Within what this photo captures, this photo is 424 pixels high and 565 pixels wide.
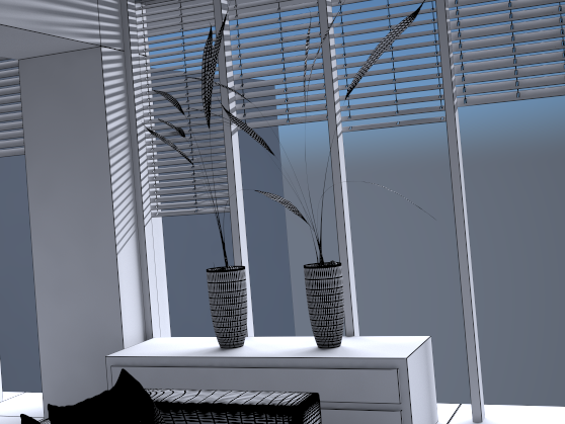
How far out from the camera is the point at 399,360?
4343 millimetres

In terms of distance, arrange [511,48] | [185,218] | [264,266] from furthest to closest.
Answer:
[264,266] > [185,218] > [511,48]

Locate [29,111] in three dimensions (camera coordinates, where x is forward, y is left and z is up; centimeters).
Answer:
(539, 156, 62)

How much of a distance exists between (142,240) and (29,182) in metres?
0.78

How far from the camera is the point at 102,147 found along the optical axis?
205 inches

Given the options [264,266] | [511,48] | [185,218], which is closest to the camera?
[511,48]

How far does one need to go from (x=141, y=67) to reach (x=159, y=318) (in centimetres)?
159

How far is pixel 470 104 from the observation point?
4.84 metres

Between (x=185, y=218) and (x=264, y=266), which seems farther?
(x=264, y=266)

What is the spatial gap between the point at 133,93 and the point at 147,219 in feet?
2.56

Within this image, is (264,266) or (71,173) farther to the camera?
(264,266)

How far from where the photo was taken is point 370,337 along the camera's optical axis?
4.95m

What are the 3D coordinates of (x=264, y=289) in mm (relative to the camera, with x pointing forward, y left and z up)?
(17370, 355, -1497)

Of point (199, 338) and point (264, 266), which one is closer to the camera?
point (199, 338)

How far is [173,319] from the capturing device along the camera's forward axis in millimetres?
14878

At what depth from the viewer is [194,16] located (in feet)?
20.5

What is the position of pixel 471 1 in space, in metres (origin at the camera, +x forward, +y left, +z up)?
(4.81, -1.01, 1.13)

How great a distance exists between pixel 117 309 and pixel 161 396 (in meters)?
1.91

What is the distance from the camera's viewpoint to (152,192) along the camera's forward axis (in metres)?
5.55

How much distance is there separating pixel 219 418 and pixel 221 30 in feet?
7.42

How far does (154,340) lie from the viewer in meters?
5.34

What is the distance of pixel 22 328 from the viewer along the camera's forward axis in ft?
39.4

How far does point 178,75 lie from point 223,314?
5.06 feet
